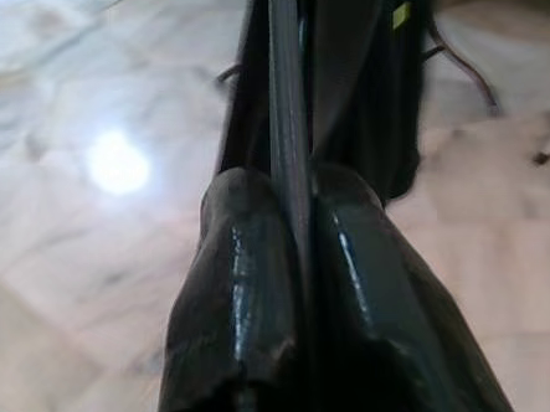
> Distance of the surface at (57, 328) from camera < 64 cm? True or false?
False
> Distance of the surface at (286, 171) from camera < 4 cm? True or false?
False
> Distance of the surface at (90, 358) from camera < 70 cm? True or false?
False
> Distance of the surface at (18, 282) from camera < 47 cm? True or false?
False
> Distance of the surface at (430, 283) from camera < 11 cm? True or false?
True
